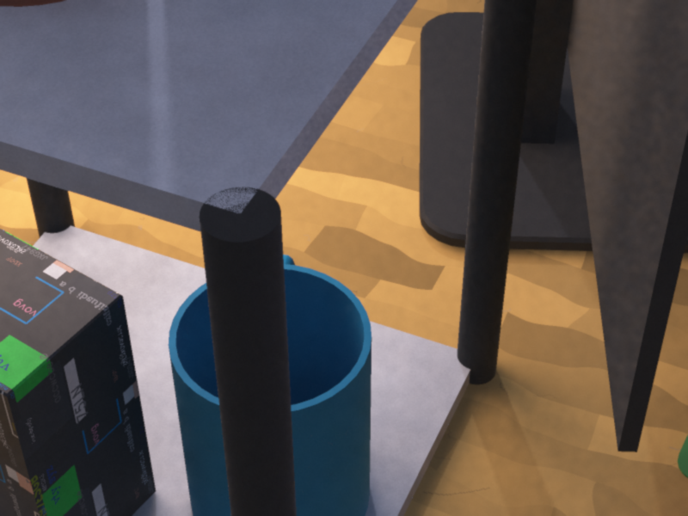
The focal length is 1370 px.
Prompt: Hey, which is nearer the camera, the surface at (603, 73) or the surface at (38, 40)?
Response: the surface at (38, 40)

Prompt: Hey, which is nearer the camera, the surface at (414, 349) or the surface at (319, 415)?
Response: the surface at (319, 415)

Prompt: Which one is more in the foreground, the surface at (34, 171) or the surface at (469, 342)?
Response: the surface at (34, 171)

